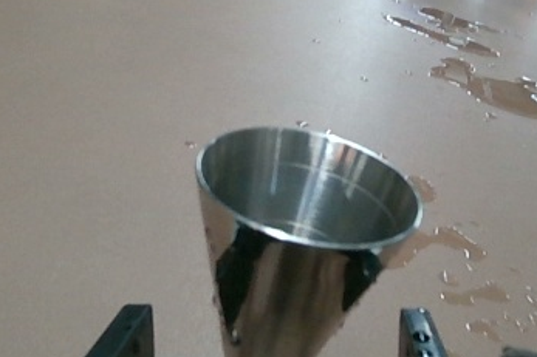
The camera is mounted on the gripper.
To aim directly at the metal jigger seen at (305, 212), the end effector must shift, in its own camera frame, up.
The metal jigger seen at (305, 212) is at a depth of 14.5cm.
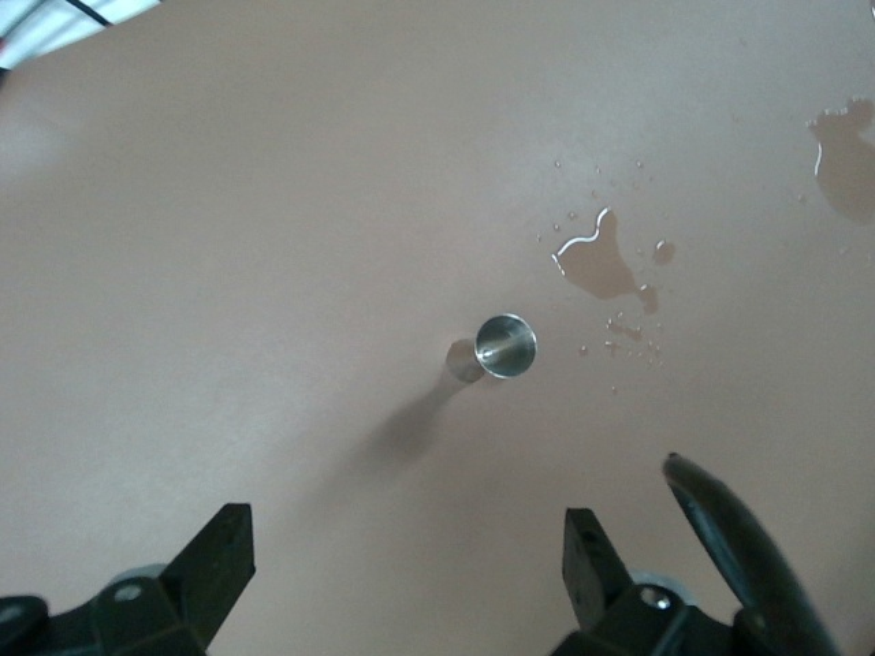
To aim directly at the metal jigger seen at (484, 358), the end effector must shift, in its own camera frame, up.
The metal jigger seen at (484, 358) is at a depth of 40.6cm.
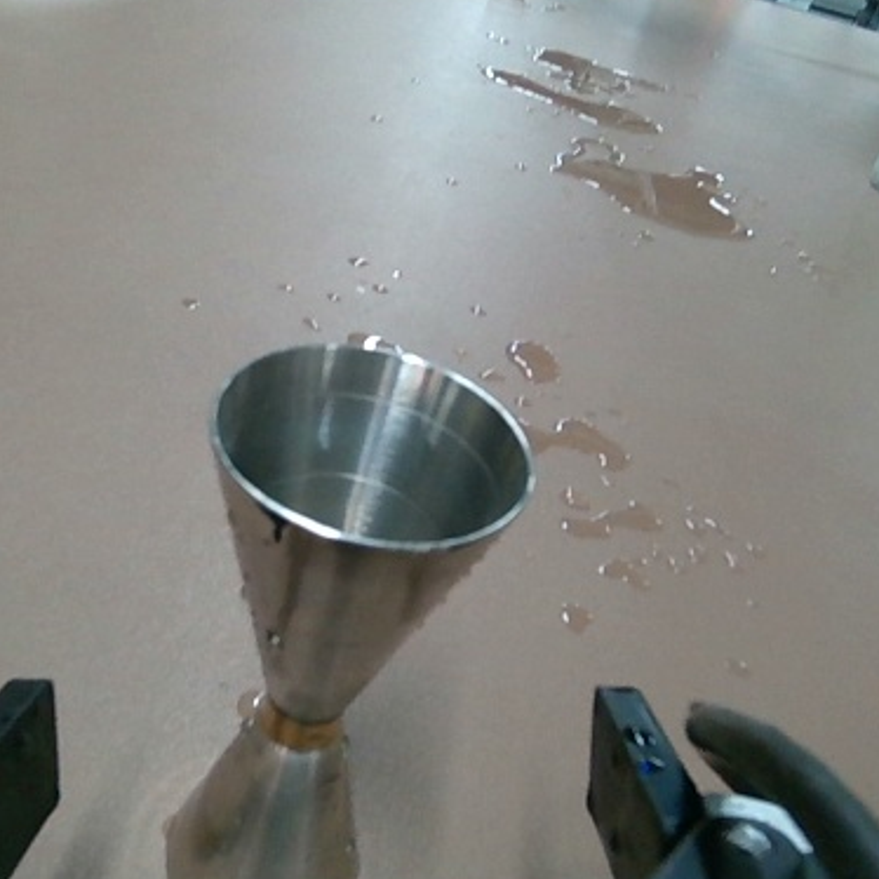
To aim directly at the metal jigger seen at (370, 471), the end effector must shift, in its own camera frame, up.
The metal jigger seen at (370, 471) is at a depth of 15.6cm.
